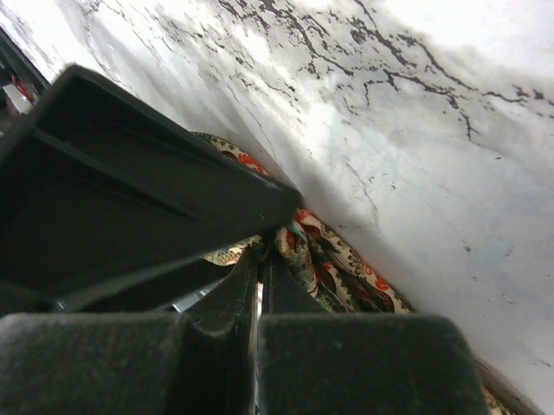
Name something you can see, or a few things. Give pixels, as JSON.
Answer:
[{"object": "tie", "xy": [332, 260]}]

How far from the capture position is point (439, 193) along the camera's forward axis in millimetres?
79

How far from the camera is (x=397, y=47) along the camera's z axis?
6.6 centimetres

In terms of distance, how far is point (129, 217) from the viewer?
9.9cm

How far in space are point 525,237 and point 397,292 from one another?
0.170 feet

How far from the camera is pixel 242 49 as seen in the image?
0.10m

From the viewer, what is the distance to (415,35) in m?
0.06

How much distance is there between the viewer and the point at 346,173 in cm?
9.9

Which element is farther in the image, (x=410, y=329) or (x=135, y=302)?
(x=135, y=302)

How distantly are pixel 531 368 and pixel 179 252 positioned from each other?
0.335ft

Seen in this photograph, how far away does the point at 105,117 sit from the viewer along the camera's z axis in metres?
0.11

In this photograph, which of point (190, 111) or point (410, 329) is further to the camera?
point (190, 111)

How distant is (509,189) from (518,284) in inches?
1.02

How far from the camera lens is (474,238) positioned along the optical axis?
79 mm

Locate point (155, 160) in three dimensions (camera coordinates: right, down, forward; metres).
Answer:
(-0.040, -0.016, 0.109)

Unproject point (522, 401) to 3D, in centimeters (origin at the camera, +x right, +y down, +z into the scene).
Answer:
(7.3, 5.8, 10.0)

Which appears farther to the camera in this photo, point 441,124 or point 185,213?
point 185,213
